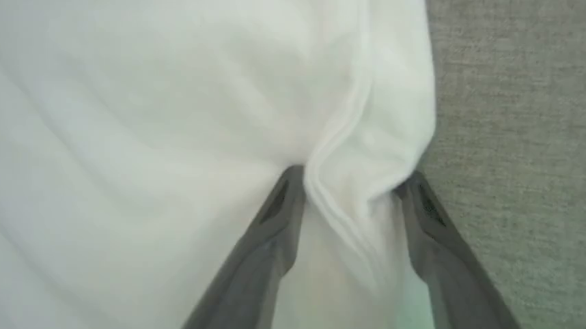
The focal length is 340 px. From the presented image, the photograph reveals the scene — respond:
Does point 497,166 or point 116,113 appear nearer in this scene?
point 497,166

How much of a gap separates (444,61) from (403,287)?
65 mm

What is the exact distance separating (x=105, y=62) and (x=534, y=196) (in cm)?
14.5

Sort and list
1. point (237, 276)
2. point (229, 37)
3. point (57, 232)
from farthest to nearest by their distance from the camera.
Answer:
point (57, 232)
point (229, 37)
point (237, 276)

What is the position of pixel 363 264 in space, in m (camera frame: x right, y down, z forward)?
(0.021, 0.029, 0.097)

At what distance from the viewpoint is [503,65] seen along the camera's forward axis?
0.081 m

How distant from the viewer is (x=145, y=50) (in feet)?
0.404

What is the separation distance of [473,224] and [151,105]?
0.366ft

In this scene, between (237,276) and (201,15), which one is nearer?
(237,276)

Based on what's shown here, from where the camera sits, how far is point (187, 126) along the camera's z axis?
12.2cm

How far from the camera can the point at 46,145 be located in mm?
138

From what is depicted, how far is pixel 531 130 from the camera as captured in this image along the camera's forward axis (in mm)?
79

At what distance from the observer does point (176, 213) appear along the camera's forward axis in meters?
0.122

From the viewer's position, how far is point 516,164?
81 mm

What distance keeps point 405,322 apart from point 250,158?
0.069m

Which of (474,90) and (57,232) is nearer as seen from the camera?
(474,90)

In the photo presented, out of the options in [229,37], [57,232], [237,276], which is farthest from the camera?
[57,232]

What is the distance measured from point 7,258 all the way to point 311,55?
0.140 metres

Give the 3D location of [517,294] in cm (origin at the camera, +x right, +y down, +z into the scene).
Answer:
(5.8, 3.4, 8.2)

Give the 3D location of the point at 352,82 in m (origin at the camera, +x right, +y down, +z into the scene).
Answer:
(0.018, -0.025, 0.098)

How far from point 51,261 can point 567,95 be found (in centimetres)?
17.9

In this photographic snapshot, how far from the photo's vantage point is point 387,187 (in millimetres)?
95

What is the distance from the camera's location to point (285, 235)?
8.5 cm
